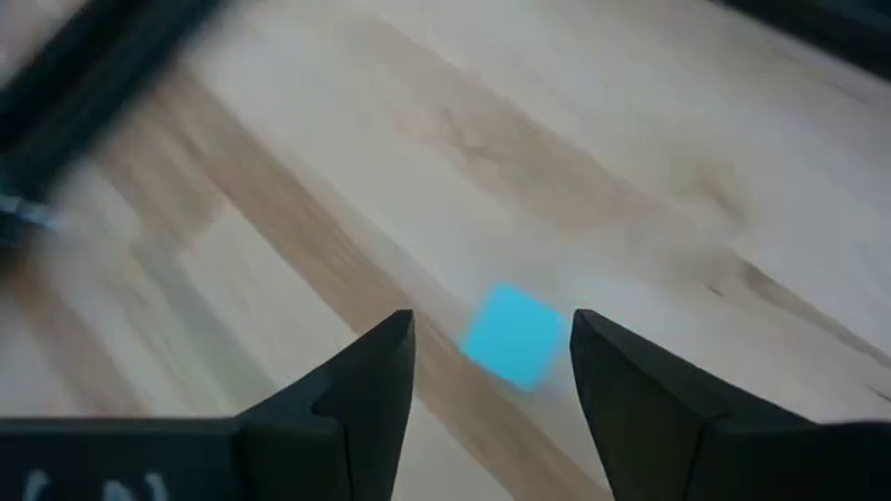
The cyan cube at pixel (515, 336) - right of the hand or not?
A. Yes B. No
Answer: A. Yes
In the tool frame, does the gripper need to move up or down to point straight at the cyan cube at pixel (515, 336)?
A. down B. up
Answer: A. down
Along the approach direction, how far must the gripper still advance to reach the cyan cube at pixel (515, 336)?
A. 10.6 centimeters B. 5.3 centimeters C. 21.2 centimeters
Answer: B. 5.3 centimeters
